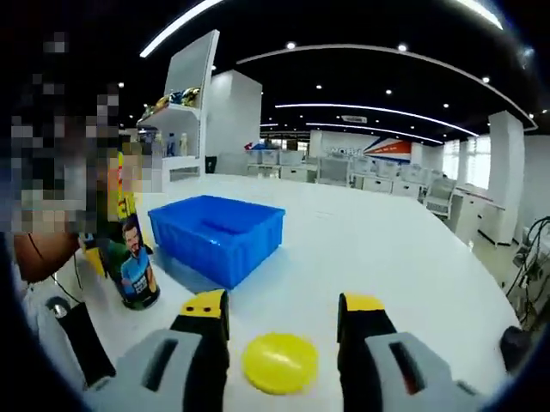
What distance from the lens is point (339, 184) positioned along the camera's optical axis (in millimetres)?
2322

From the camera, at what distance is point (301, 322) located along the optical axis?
0.177m

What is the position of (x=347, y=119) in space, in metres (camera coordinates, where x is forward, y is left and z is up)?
(4.914, -1.960, 2.705)

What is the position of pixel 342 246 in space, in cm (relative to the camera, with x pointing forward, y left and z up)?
(35.7, -12.1, -8.3)

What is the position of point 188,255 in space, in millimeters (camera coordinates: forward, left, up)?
(242, 145, -74)

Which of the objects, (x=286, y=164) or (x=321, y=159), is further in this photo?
(x=286, y=164)

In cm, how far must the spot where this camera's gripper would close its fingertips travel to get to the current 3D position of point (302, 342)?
8.3

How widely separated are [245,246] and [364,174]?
2.309 m

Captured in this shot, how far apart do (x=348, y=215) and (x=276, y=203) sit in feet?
0.836

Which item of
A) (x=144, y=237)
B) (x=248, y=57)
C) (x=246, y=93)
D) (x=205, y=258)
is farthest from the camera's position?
(x=246, y=93)

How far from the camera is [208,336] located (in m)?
0.057

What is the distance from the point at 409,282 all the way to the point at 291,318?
20.3cm

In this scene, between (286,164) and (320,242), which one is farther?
(286,164)

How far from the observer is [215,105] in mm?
2688

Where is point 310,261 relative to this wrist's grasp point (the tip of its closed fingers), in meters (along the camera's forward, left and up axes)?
(0.176, -0.035, -0.040)

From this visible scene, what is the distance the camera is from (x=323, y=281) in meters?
0.253

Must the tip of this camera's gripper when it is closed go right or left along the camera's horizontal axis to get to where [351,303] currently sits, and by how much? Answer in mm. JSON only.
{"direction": "right", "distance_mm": 26}

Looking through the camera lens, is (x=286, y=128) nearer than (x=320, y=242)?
No

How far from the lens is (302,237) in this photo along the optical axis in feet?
1.302

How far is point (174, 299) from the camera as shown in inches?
7.20

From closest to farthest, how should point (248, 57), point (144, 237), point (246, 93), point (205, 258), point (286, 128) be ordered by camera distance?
point (205, 258), point (144, 237), point (248, 57), point (246, 93), point (286, 128)

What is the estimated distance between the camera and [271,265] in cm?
28.7

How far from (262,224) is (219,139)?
2.941m

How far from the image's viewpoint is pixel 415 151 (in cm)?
475.4

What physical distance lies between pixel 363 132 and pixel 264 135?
10.565 ft

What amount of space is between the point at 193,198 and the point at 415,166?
2545mm

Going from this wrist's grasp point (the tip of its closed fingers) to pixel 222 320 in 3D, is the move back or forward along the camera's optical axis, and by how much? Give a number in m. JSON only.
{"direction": "back", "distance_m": 0.055}
